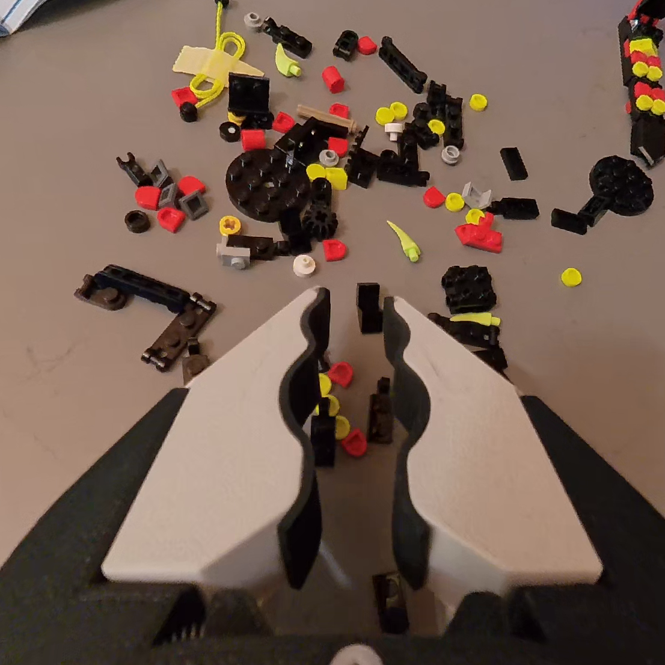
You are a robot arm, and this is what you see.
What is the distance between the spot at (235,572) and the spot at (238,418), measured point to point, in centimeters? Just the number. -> 3.0
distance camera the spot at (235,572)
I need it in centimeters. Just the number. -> 6.5
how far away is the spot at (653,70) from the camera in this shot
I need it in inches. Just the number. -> 9.7
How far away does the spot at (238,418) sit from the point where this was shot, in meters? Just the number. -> 0.090
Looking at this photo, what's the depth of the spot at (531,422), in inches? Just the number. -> 3.4
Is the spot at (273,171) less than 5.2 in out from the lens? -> No
